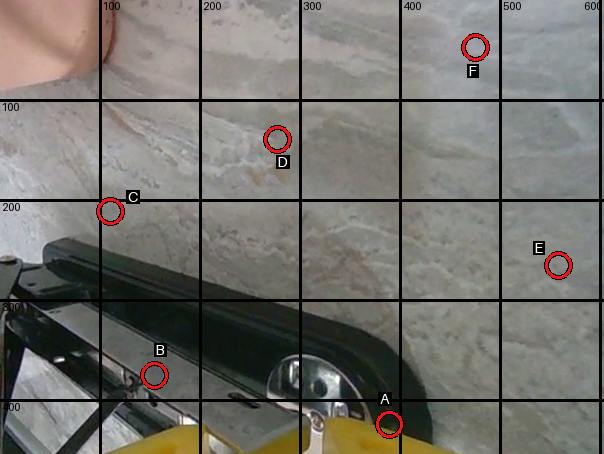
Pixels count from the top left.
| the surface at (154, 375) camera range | 4.3 inches |
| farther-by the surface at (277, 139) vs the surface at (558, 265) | 1.2 inches |
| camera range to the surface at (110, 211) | 6.5 inches |
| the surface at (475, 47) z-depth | 3.2 inches |
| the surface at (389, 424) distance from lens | 3.7 inches |
